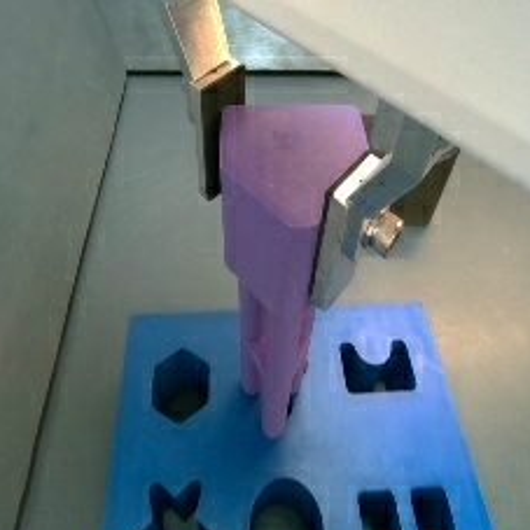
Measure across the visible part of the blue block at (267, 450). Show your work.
True size ≈ 22.5 cm
Endpoints: (113, 450), (465, 450)
Size in the image = 465 − 113 = 352 px
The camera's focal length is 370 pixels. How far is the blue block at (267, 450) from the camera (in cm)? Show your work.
Depth = focal length × true size ÷ size in the image = 370 × 22.5 ÷ 352 = 23.7 cm
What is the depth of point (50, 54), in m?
0.388
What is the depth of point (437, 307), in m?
0.346
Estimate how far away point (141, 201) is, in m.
0.407
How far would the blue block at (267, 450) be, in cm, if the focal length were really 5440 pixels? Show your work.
Depth = focal length × true size ÷ size in the image = 5440 × 22.5 ÷ 352 = 347.7 cm
